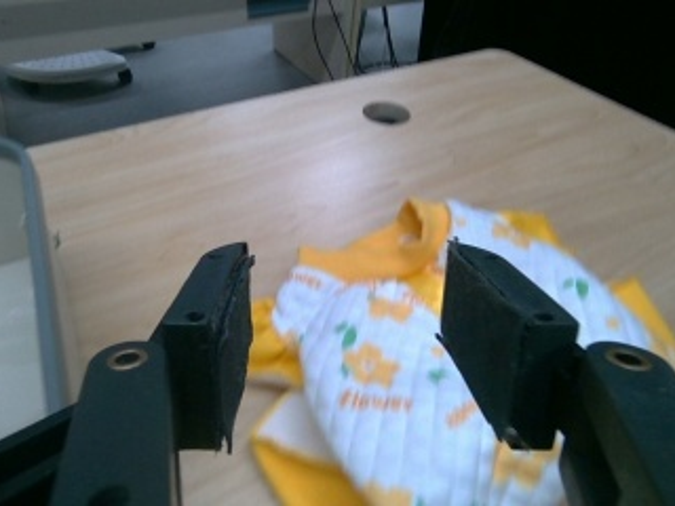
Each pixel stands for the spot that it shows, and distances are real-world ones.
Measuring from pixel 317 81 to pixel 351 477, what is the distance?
1814 mm

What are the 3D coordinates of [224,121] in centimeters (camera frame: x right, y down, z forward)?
(-11.1, -12.9, 44.1)

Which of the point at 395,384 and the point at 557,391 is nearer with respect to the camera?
the point at 557,391

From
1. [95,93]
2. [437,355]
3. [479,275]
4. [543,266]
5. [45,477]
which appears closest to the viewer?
[45,477]

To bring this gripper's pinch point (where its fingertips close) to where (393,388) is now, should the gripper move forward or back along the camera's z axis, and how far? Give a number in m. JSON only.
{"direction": "forward", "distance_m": 0.096}

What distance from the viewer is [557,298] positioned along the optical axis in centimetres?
26.8

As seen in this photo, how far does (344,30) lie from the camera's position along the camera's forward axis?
157.4 centimetres

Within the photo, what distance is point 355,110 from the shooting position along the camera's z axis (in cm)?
47.7

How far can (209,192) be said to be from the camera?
0.360m

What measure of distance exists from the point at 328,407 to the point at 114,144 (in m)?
0.323

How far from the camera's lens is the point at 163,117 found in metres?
1.507

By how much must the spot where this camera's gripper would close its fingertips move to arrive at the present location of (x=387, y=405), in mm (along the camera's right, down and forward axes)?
(21, 59, 88)

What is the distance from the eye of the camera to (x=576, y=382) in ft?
0.233

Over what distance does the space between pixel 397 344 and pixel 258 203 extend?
172 millimetres

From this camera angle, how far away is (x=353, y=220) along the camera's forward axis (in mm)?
352

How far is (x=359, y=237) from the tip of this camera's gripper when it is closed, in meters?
0.227

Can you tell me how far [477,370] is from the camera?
0.286ft

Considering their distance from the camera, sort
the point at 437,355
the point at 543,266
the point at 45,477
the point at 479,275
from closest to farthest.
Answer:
1. the point at 45,477
2. the point at 479,275
3. the point at 437,355
4. the point at 543,266

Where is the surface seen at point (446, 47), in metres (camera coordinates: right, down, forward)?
(0.309, -0.593, 1.345)

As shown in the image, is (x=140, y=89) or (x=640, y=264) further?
(x=140, y=89)

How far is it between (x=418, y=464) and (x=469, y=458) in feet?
0.072

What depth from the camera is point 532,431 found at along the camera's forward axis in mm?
77

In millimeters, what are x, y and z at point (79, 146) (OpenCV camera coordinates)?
(-232, -96, 391)

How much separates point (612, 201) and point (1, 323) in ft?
1.504

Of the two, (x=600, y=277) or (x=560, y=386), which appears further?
(x=600, y=277)

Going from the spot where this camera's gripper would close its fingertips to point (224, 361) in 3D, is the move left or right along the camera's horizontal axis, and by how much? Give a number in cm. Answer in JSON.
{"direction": "left", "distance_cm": 1.9}

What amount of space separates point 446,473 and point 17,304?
25.9 cm
